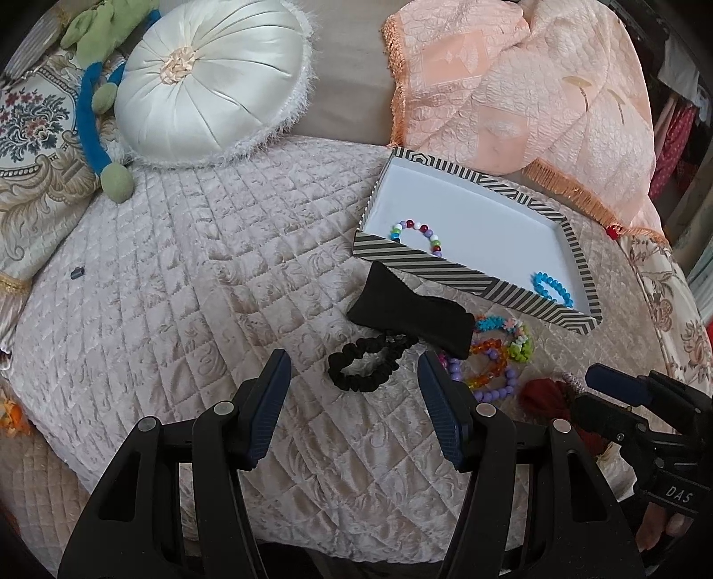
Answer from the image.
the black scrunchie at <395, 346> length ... 6.9 centimetres
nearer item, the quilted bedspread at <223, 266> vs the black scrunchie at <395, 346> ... the black scrunchie
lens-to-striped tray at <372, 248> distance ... 27.4 centimetres
